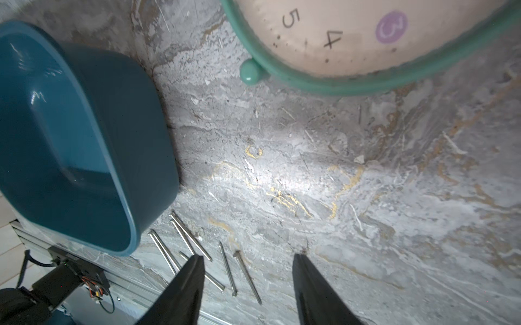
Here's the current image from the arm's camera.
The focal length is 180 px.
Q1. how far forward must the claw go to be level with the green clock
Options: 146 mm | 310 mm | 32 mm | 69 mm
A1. 32 mm

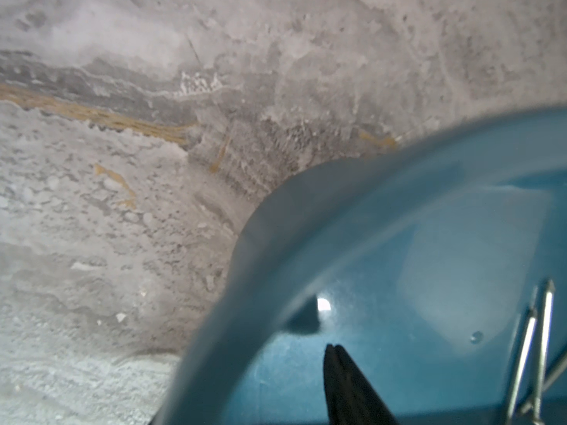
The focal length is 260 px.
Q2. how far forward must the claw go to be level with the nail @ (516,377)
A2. 13 mm

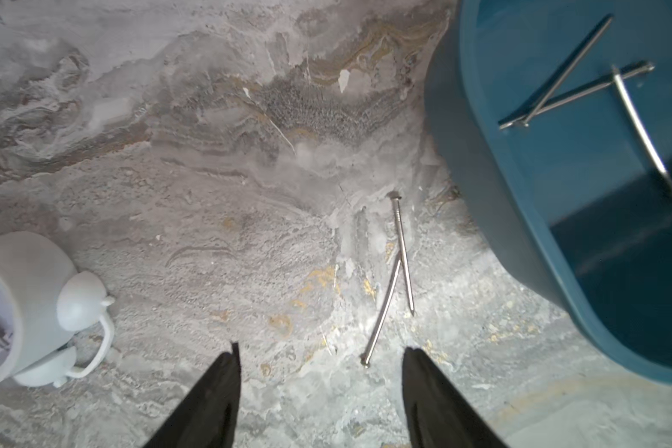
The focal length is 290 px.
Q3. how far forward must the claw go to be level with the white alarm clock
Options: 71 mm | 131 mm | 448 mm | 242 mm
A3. 71 mm

